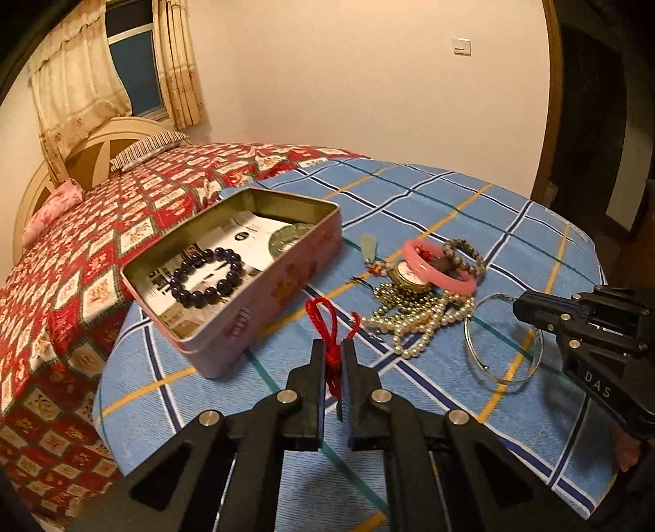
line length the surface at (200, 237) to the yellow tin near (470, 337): not in view
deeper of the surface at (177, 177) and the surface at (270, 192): the surface at (177, 177)
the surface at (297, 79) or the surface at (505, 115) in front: the surface at (505, 115)
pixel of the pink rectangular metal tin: (262, 287)
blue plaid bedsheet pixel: (450, 229)
